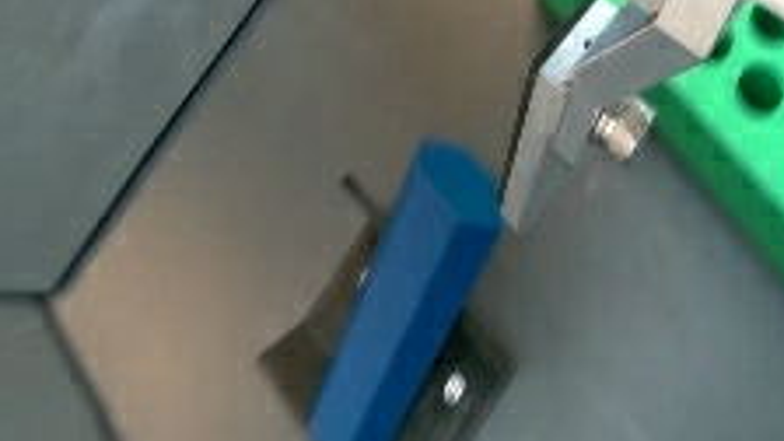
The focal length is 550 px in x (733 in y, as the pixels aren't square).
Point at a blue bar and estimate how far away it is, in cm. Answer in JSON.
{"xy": [442, 232], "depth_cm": 24.1}
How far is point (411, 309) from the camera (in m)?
0.258
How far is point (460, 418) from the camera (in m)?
0.332
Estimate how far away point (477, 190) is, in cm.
25.6
